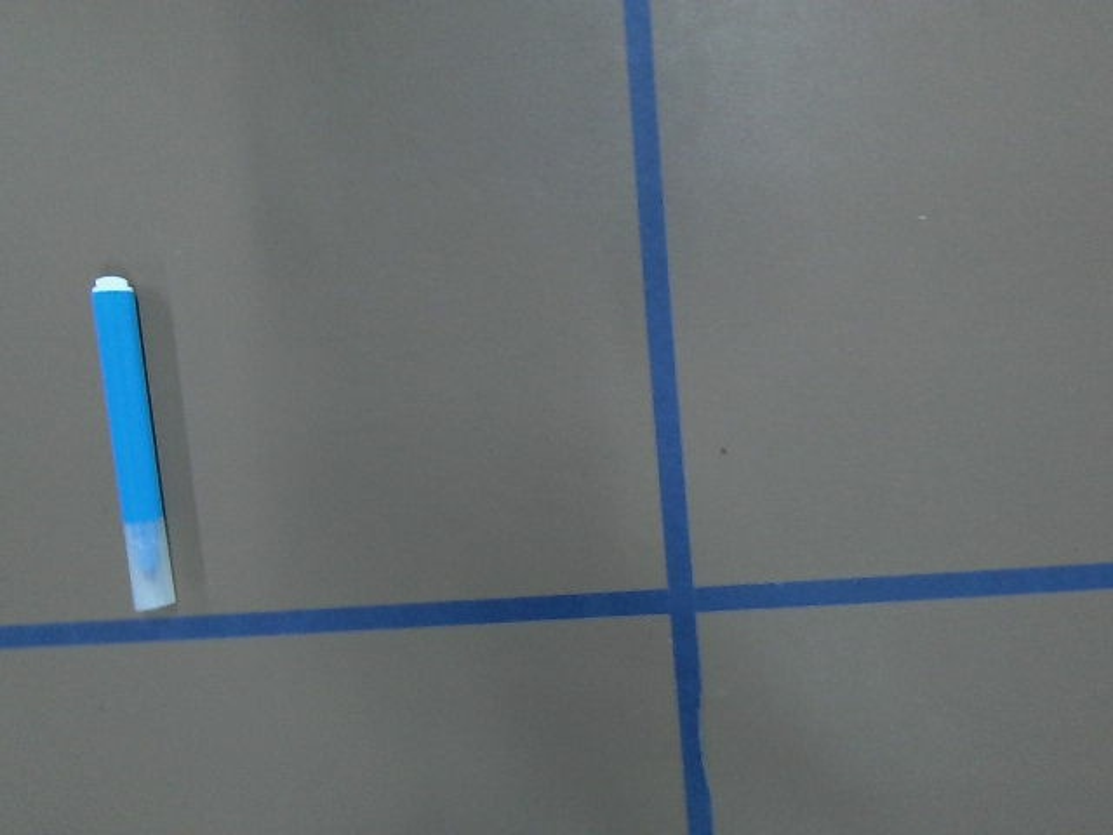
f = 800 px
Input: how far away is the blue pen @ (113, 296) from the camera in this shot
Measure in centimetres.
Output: About 32.1 cm.
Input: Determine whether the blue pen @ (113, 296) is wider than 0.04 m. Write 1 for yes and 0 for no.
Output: 0
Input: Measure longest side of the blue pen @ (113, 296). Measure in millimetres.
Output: About 137 mm.
